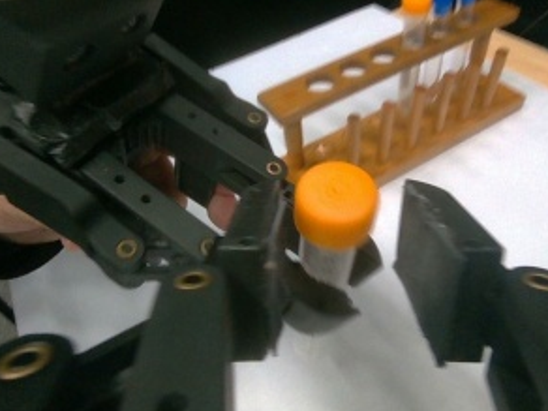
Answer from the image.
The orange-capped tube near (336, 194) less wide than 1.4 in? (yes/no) yes
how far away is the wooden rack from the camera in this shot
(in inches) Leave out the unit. 12
